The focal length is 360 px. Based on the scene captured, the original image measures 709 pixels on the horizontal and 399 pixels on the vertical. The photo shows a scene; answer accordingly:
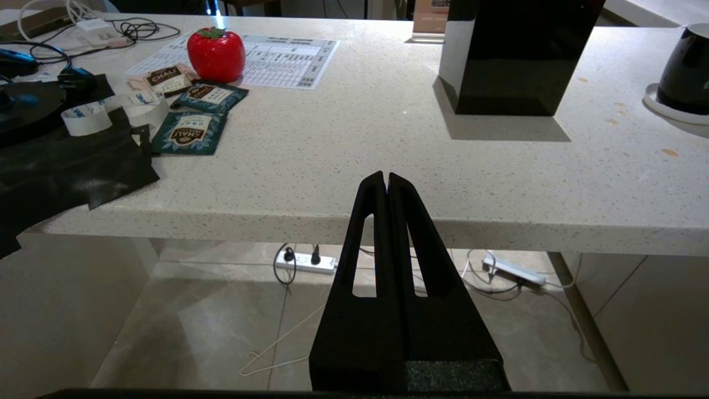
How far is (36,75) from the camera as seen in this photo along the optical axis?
551mm

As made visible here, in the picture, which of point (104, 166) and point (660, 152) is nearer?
point (104, 166)

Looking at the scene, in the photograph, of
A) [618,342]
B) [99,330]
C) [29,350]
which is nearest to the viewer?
[29,350]

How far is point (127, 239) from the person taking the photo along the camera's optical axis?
1.186 meters

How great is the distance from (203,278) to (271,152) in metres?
1.073

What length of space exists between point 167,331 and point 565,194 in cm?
122.7

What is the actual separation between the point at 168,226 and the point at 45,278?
82.0cm

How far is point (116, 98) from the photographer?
18.40 inches

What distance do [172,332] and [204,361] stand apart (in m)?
0.157

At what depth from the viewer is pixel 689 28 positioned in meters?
0.447

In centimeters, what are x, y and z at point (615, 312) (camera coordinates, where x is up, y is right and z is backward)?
(-29.9, 74.1, -102.0)

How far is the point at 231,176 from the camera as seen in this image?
375 mm

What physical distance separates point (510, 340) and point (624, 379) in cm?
30.3

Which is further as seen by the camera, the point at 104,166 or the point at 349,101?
the point at 349,101

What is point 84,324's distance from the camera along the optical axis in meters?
1.024

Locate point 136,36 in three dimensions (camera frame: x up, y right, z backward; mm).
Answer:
(324, -414, -676)

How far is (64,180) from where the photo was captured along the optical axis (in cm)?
35.2

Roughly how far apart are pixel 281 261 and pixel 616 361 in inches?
43.46

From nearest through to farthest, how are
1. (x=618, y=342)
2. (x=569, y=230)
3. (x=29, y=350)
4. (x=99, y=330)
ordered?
(x=569, y=230)
(x=29, y=350)
(x=618, y=342)
(x=99, y=330)

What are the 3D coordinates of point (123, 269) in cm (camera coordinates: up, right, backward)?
(-20.2, -75.8, -117.3)

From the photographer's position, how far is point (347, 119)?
0.466 m

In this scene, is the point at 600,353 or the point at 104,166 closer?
the point at 104,166

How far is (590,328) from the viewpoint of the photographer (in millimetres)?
1143
